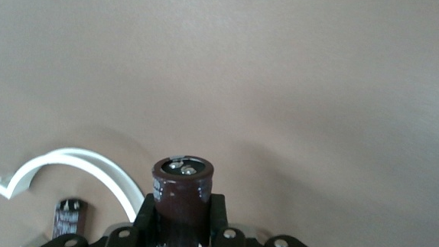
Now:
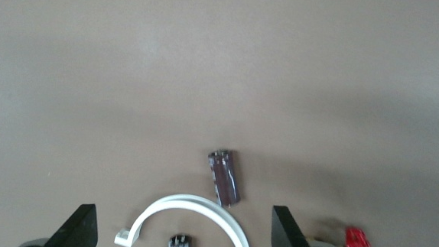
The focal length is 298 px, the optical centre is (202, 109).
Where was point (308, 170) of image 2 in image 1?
[252, 164]
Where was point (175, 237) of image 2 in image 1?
[66, 201]
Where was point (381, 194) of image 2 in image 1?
[334, 220]
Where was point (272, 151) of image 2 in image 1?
[213, 127]
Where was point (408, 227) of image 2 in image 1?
out of view
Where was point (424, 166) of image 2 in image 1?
[402, 200]
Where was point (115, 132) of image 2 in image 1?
[24, 49]
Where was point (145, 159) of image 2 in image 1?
[54, 94]
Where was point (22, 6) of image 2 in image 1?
out of view
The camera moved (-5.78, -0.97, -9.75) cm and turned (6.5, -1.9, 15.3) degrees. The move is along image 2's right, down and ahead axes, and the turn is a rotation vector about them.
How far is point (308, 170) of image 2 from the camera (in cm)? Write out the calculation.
Same point in image 1: (252, 164)
Lens distortion: small
Without the rotation = (252, 164) rotated by (-6.5, 1.9, -15.3) degrees = (281, 183)
Disparity in x = 281 - 308 = -27 px
Pixels from centre = 281 - 202 = 79 px
Depth = (focal length * move right - pixels from centre * move ahead) / disparity = (298 * (-5.78) - 79 * (-9.75)) / (-27) = (-1722.44 - (-770.25)) / (-27) = -952.19 / (-27) = 35.3 cm
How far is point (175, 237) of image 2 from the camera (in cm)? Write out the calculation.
Same point in image 1: (66, 201)
Lens distortion: small
Without the rotation = (66, 201) rotated by (-6.5, 1.9, -15.3) degrees = (106, 271)
Disparity in x = 106 - 175 = -69 px
Pixels from centre = 106 - 202 = -96 px
Depth = (focal length * move right - pixels from centre * move ahead) / disparity = (298 * (-5.78) - (-96) * (-9.75)) / (-69) = (-1722.44 - 936) / (-69) = -2658.44 / (-69) = 38.5 cm
